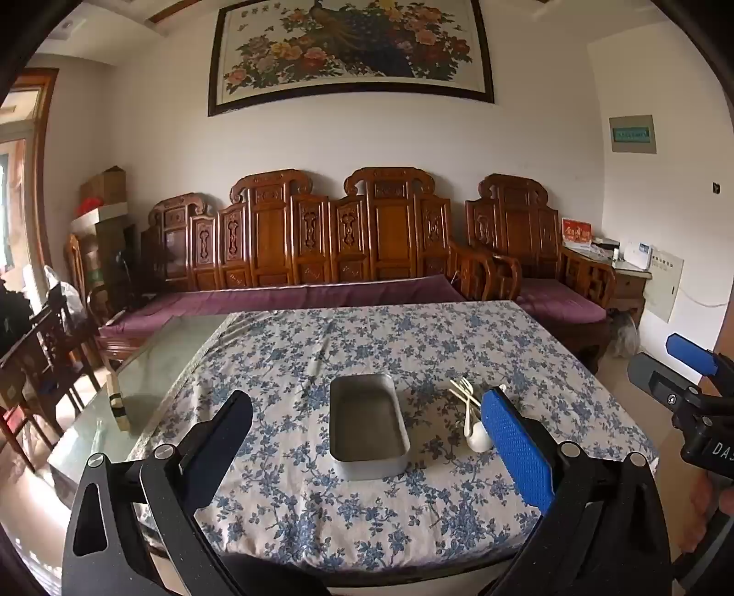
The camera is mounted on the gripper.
Which is farther out, the point at (173, 467) or the point at (185, 147)?
point at (185, 147)
Camera-to-point at (166, 205) range? I need it in m.
1.46
Distance from the point at (498, 101) to the point at (554, 301)? I need it in m.
1.29
camera distance: the point at (340, 483) less than the point at (554, 301)?
yes
